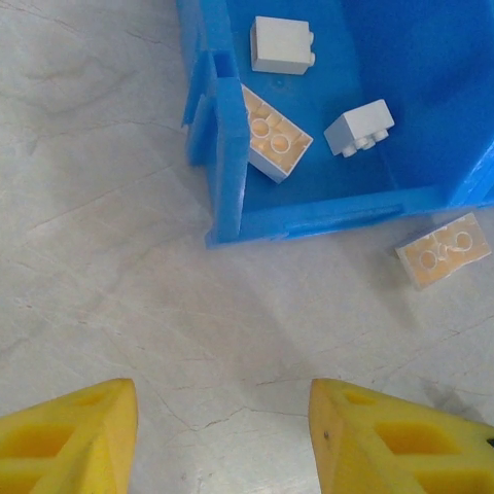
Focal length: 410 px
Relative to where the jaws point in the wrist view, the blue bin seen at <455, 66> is 6.6 cm up.
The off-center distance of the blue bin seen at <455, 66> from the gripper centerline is 12.6 cm to the right.
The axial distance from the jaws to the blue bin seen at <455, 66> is 16.8 cm.
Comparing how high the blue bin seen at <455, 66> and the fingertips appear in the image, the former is higher.
